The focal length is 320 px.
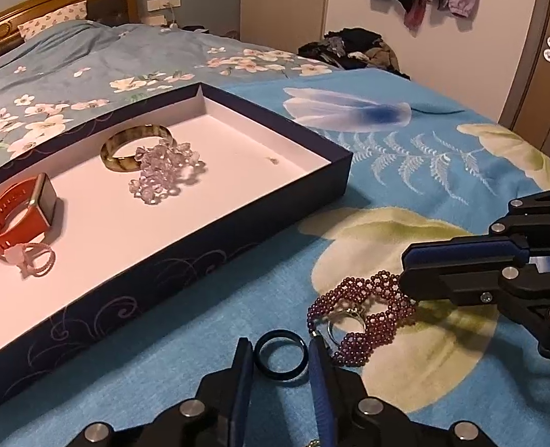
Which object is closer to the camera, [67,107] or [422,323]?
[422,323]

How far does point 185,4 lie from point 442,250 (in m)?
2.581

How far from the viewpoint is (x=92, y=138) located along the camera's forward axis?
24.0 centimetres

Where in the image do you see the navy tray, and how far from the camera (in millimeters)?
(151, 274), 127 millimeters

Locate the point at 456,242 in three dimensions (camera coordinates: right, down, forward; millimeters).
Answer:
(81, 6, 127)

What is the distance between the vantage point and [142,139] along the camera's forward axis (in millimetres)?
258

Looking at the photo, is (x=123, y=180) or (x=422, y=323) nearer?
(x=422, y=323)

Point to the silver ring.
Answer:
(345, 323)

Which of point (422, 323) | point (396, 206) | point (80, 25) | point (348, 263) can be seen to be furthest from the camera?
point (80, 25)

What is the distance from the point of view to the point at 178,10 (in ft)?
6.340

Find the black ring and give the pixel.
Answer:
(281, 354)

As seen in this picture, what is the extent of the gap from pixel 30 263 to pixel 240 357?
150 mm

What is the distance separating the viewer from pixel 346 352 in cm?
12.8

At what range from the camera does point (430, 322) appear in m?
0.140

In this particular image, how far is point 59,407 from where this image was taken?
0.098 m

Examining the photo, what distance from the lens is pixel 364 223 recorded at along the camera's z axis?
190 millimetres

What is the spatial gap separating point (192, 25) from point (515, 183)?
253.6 cm

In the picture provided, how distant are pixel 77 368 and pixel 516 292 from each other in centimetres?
18.5

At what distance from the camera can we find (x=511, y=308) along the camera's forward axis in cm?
9.3

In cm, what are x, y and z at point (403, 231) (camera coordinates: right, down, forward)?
(7.9, 0.3, 18.6)
